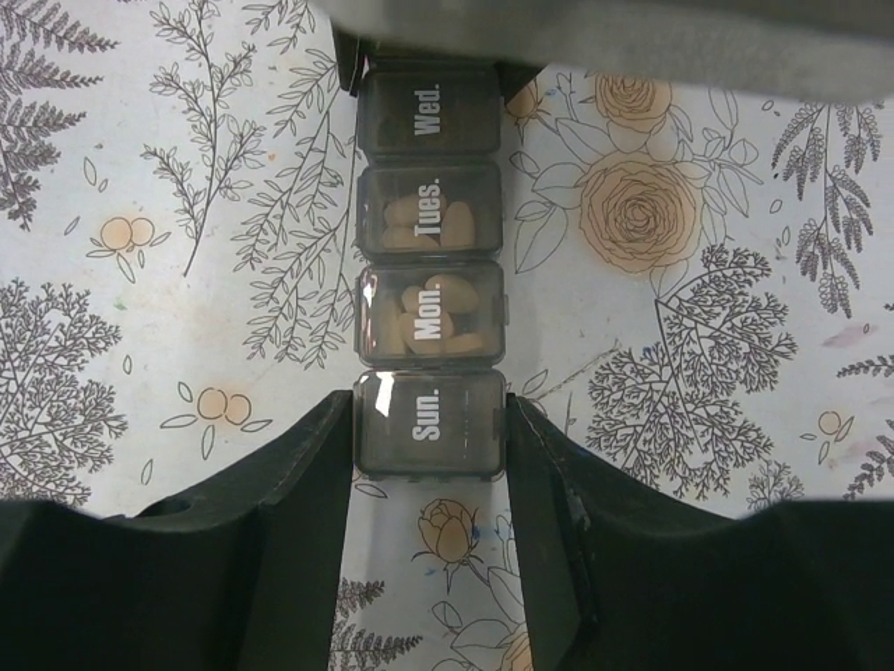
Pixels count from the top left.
1. How long is a straight line from the fingertips to the containers located at (430, 322)? I need it in cm. Leave out the unit.
2.4
